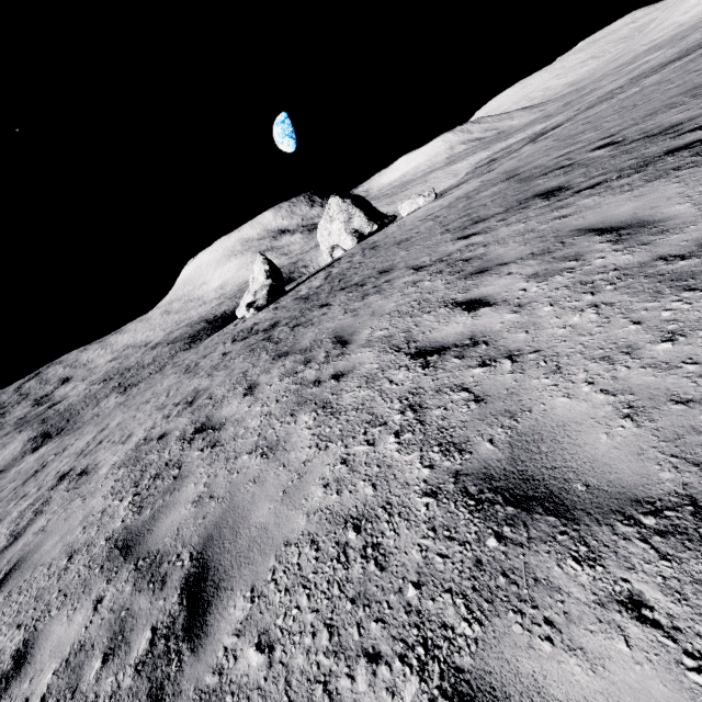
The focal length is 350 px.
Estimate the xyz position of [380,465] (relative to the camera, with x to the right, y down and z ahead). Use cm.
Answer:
(24, 94, 289)

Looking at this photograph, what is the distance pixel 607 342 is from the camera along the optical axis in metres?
2.74

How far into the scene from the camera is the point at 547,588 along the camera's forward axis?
161 cm

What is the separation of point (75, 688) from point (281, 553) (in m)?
1.71

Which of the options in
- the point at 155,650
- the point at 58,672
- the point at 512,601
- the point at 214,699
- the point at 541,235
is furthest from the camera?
the point at 541,235

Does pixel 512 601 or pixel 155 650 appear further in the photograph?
pixel 155 650

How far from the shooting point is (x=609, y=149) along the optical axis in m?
8.32

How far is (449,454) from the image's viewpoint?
8.54ft

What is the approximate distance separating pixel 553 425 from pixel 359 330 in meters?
3.99

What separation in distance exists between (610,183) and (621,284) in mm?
4026

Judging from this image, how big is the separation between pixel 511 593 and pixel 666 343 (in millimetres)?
2017

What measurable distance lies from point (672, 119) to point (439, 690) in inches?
439

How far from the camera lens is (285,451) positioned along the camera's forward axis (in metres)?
3.88

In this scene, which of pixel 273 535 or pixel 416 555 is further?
pixel 273 535

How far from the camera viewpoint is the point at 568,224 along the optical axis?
531 centimetres

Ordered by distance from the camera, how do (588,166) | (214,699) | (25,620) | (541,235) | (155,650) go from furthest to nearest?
(588,166) → (541,235) → (25,620) → (155,650) → (214,699)

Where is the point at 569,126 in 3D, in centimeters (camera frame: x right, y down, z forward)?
(1071, -1097, 1717)

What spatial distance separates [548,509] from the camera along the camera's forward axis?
6.23 feet

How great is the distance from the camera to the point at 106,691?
2.35 meters

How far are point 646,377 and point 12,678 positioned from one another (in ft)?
17.8

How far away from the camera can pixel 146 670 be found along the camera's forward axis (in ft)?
7.68

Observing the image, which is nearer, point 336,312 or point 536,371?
point 536,371

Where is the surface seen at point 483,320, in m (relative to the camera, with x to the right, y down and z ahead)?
(1.53, -0.35, 4.06)
